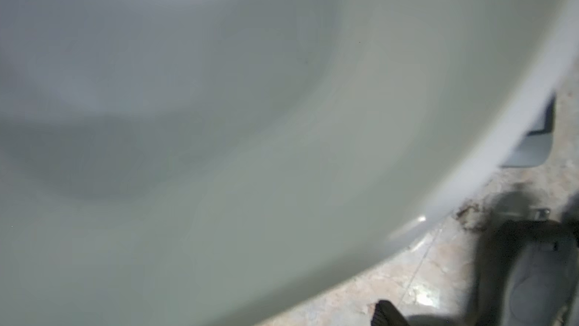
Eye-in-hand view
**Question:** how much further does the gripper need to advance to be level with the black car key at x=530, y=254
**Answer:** 1.2 cm

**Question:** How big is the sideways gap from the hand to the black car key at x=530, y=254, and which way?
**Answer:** 9.5 cm to the right

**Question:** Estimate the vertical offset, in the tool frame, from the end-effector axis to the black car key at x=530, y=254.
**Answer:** 1.6 cm up

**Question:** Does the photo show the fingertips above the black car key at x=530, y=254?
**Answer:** no

